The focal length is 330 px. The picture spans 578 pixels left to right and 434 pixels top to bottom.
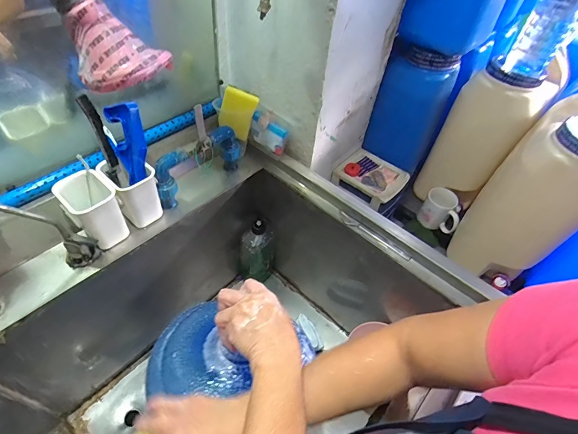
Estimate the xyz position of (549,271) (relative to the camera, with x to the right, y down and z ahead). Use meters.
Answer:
(0.571, 0.120, 0.734)

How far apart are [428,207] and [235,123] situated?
2.014ft

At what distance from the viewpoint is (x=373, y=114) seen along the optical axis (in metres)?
0.939

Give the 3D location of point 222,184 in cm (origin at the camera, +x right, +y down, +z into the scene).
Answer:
(-15.1, -7.5, 76.1)

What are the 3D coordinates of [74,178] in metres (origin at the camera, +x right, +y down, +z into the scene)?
(-0.361, -0.065, 0.560)

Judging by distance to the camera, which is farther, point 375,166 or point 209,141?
point 375,166

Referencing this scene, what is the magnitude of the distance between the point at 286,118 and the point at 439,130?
51.9 cm

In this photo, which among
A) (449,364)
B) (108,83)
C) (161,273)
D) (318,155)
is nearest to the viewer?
(108,83)

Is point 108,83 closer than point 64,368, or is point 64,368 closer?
point 108,83

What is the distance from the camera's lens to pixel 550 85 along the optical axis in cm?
88.3

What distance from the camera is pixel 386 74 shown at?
848 millimetres

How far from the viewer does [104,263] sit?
589 millimetres

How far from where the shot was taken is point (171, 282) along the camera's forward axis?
945mm

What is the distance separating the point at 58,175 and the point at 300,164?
0.464 meters

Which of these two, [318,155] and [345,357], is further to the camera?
[318,155]

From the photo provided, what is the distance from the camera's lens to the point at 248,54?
2.336 ft

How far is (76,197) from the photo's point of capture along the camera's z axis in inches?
22.37

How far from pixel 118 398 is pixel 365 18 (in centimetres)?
98.7

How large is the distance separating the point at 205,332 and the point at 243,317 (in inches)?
5.55

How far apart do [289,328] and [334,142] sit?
1.787ft

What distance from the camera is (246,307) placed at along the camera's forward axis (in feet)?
1.321

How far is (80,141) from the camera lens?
24.90 inches

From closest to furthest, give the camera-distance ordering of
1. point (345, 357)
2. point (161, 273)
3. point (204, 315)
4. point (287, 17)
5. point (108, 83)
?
1. point (108, 83)
2. point (345, 357)
3. point (204, 315)
4. point (287, 17)
5. point (161, 273)
